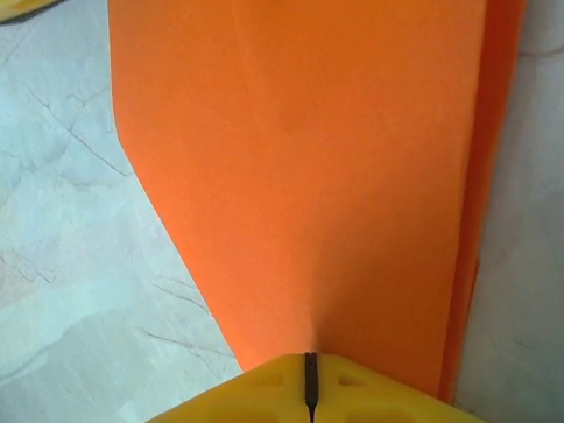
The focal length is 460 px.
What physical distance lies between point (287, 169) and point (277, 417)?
0.135 feet

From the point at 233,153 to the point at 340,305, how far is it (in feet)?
0.119

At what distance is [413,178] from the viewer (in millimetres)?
68

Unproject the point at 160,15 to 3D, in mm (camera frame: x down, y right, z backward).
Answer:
(-41, -26, -97)

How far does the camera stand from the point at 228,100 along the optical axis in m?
0.089

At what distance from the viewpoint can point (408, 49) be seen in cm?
6.3

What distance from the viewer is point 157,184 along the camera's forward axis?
0.116 metres

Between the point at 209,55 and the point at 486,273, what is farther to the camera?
the point at 209,55

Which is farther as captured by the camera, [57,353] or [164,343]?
[57,353]

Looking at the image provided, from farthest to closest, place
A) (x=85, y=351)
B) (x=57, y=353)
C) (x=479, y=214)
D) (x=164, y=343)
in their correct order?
1. (x=57, y=353)
2. (x=85, y=351)
3. (x=164, y=343)
4. (x=479, y=214)

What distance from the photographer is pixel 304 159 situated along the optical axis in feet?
0.262

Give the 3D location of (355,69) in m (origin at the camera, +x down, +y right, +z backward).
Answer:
(-0.022, 0.011, -0.069)

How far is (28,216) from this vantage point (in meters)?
0.186

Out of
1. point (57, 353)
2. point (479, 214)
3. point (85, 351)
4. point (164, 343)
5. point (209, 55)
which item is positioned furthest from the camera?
point (57, 353)

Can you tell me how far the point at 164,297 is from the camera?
131mm

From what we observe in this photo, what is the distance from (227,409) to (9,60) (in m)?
0.149

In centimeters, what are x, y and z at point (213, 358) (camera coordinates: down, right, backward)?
(3.9, -1.8, -12.2)

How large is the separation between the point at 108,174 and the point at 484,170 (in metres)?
0.106

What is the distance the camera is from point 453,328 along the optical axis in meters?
0.071

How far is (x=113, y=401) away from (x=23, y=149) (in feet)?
0.326

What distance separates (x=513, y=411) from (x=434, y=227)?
0.103 feet

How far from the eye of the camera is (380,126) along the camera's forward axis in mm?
69

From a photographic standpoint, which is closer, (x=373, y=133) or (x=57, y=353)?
(x=373, y=133)
